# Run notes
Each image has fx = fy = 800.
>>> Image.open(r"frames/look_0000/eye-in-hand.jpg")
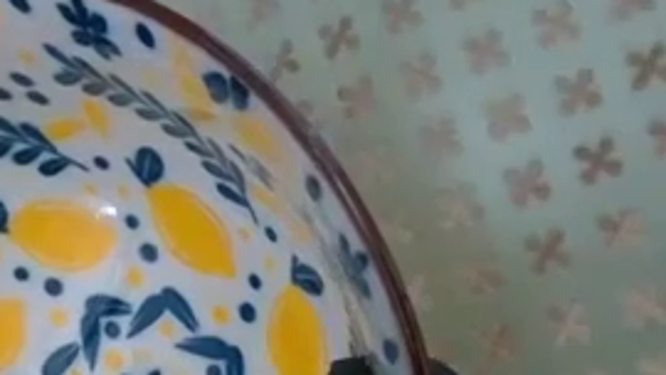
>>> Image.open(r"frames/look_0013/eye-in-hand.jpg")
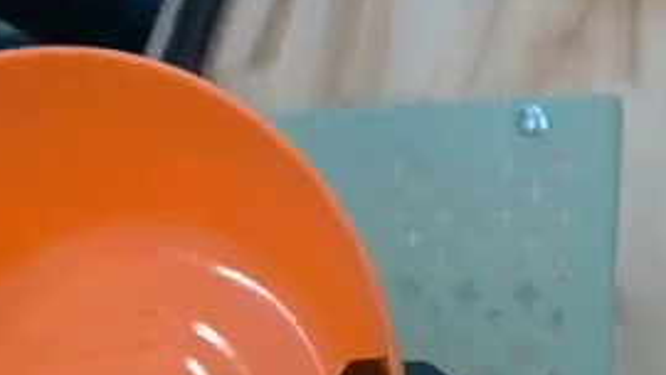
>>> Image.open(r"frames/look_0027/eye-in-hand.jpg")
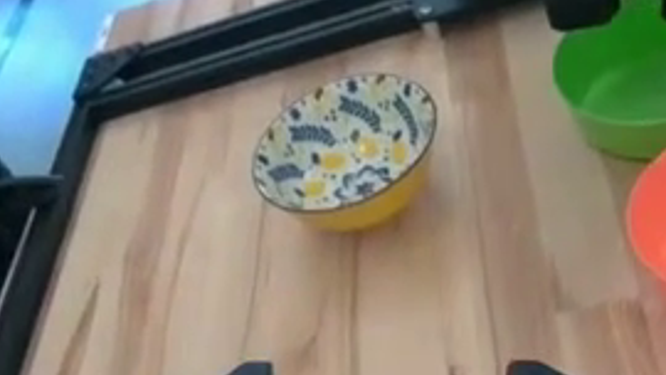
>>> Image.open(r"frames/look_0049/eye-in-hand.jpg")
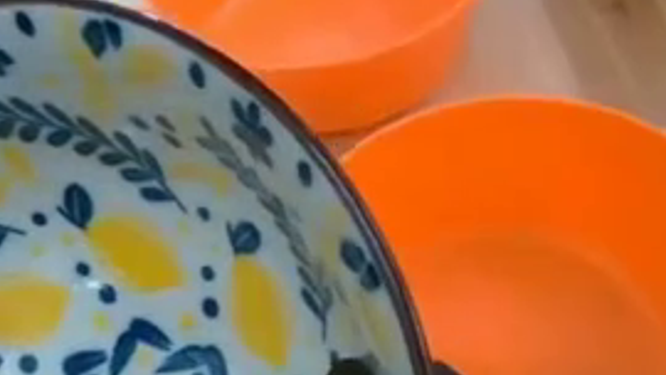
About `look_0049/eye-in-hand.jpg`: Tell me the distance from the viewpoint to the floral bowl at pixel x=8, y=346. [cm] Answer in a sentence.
Looking through the camera, the floral bowl at pixel x=8, y=346 is about 14 cm away.
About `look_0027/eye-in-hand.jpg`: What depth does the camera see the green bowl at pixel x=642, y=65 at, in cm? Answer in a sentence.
The green bowl at pixel x=642, y=65 is at a depth of 53 cm.
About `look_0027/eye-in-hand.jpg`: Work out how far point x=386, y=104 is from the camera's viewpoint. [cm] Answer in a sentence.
Seen from the camera, point x=386, y=104 lies at a depth of 54 cm.
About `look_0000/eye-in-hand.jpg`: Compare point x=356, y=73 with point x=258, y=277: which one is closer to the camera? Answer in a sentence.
Measured from the camera, the closer of point x=356, y=73 and point x=258, y=277 is point x=258, y=277.
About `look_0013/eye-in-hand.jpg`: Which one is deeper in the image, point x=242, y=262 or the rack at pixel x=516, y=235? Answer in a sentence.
Given the rack at pixel x=516, y=235 and point x=242, y=262, the farther one from the lens is the rack at pixel x=516, y=235.
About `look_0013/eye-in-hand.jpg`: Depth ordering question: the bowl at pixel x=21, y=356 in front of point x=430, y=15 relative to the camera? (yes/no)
yes
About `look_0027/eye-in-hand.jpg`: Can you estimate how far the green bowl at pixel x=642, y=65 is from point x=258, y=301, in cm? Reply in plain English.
Straight-line distance, point x=258, y=301 to the green bowl at pixel x=642, y=65: 29 cm.
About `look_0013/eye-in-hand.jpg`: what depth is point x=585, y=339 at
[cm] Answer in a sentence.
The camera sees point x=585, y=339 at a depth of 19 cm.
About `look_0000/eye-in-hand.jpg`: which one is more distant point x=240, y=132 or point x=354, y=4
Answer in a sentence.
Seen from the camera, of point x=240, y=132 and point x=354, y=4 the further one is point x=354, y=4.
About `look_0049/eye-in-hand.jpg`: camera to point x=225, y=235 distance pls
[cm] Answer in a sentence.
The range from the camera to point x=225, y=235 is 12 cm.
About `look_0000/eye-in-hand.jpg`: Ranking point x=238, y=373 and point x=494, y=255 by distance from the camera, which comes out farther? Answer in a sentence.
Between point x=494, y=255 and point x=238, y=373, the one that lies farther from the camera is point x=494, y=255.
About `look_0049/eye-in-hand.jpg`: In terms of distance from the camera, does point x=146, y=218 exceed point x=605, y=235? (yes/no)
no
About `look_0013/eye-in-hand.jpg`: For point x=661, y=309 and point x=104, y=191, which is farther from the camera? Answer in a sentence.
Given point x=661, y=309 and point x=104, y=191, the farther one from the lens is point x=661, y=309.
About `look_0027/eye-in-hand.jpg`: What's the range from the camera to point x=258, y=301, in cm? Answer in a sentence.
From the lens, point x=258, y=301 is about 51 cm away.
